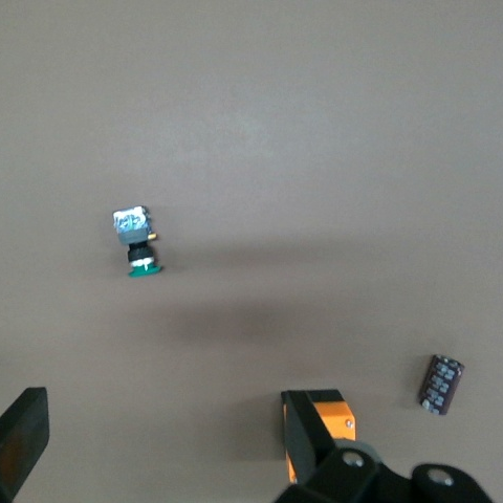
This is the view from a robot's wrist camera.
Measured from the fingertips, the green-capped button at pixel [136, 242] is 12 inches away.
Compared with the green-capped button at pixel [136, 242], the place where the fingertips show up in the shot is lower.
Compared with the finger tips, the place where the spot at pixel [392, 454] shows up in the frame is lower.
